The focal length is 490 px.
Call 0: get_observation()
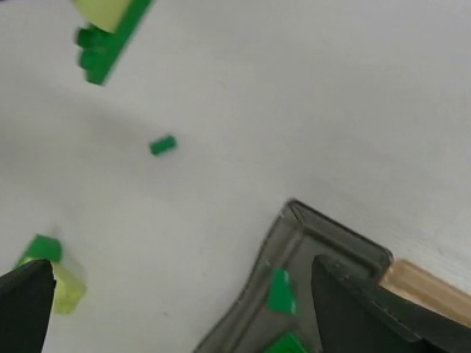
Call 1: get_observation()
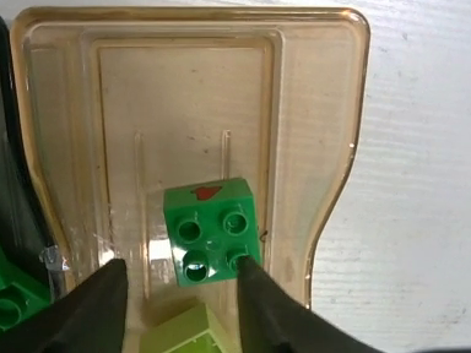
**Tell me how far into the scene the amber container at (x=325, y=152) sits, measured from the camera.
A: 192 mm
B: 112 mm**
A: 192 mm

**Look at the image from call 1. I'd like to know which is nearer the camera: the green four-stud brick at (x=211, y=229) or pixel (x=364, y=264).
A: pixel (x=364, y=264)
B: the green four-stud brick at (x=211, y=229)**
B: the green four-stud brick at (x=211, y=229)

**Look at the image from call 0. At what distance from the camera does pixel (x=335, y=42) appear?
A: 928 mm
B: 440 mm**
B: 440 mm

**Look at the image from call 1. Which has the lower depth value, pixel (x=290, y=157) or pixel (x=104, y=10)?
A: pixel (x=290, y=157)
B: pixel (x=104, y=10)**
B: pixel (x=104, y=10)

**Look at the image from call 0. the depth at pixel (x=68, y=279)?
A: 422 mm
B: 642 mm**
A: 422 mm

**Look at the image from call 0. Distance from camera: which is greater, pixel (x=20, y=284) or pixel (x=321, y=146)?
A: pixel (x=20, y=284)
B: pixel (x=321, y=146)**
B: pixel (x=321, y=146)

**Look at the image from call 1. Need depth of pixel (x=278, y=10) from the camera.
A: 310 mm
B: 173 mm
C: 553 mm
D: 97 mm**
B: 173 mm

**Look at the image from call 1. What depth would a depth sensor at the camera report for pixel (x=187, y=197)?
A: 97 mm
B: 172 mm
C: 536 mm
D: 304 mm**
B: 172 mm

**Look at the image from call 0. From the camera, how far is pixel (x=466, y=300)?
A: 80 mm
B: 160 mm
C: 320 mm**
C: 320 mm

